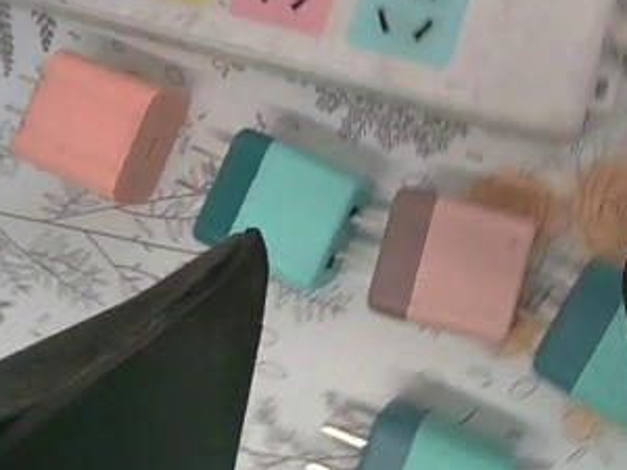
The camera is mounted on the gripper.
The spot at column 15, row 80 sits 0.328m from the camera.
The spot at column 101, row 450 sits 0.087m from the camera.
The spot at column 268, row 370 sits 0.297m from the camera.
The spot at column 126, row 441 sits 0.094m from the camera.
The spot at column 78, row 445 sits 0.083m from the camera.
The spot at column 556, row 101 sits 0.239m from the camera.
